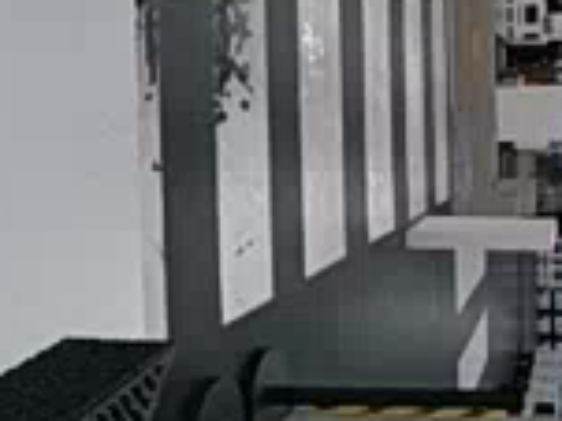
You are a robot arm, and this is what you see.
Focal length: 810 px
Pixel [273, 303] appears at a camera distance of 2.96 m.
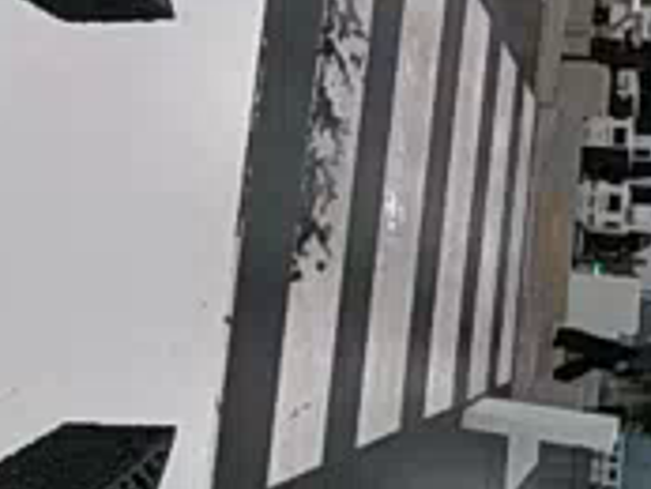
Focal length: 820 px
Pixel [637, 122] appears at a camera distance of 9.26 m.
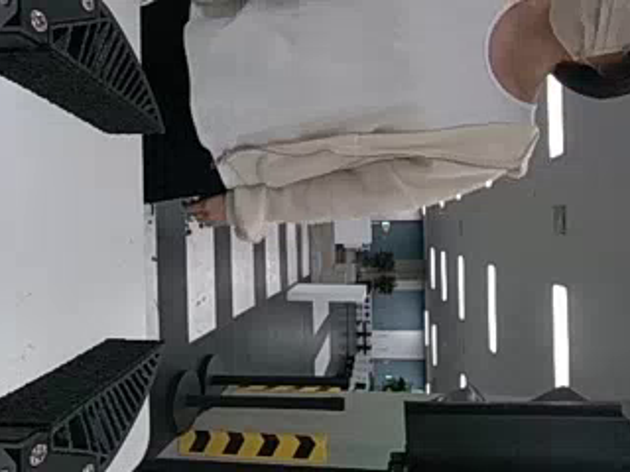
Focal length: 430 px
Pixel [239, 195] appears at a camera distance of 0.86 m.
